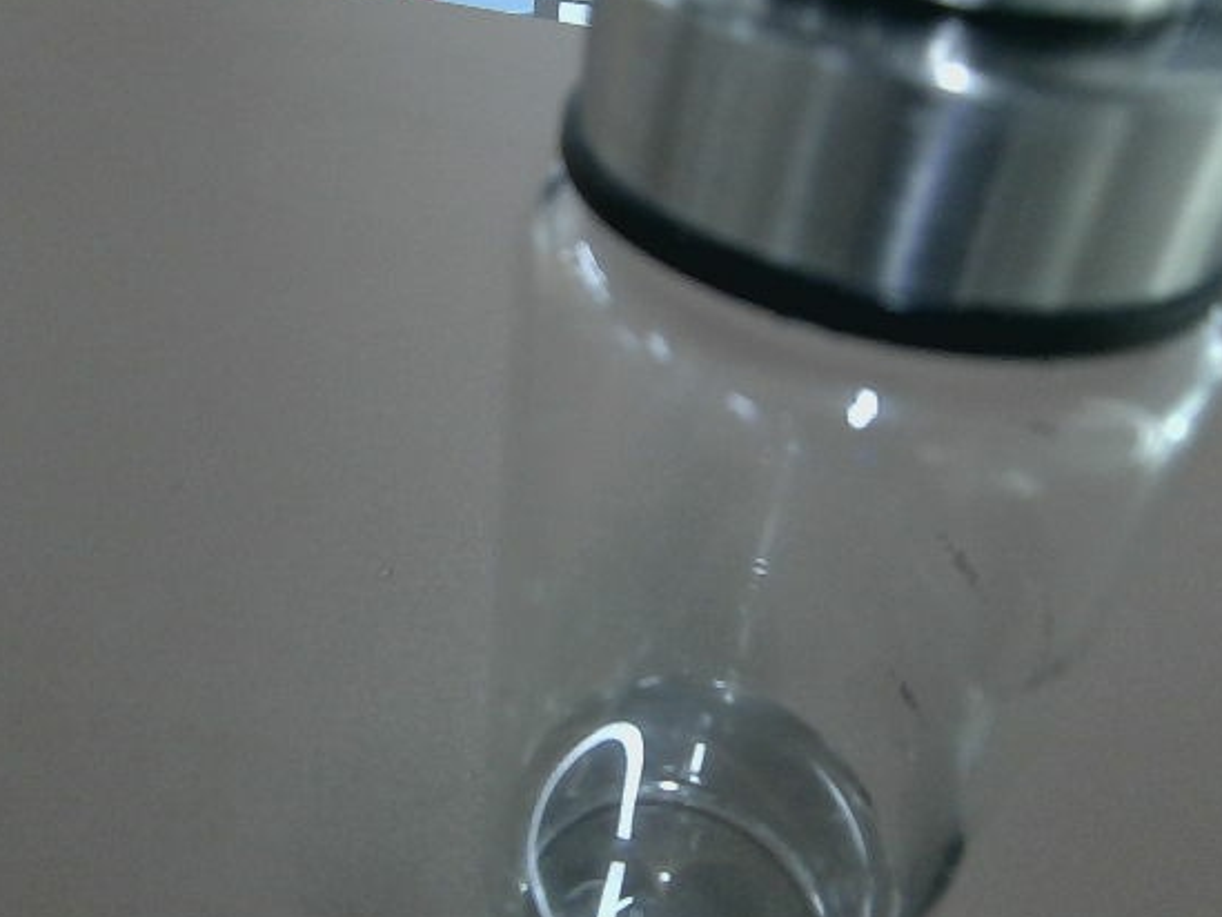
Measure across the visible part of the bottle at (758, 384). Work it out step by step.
Physical size ≈ 19.5 cm
Opposite edges: (520, 326), (1160, 482)
Apparent size = √((1160 - 520)² + (482 - 326)²) = 659 px
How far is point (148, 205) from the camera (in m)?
0.359
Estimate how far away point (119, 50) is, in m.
0.466
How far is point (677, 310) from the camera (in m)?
0.295
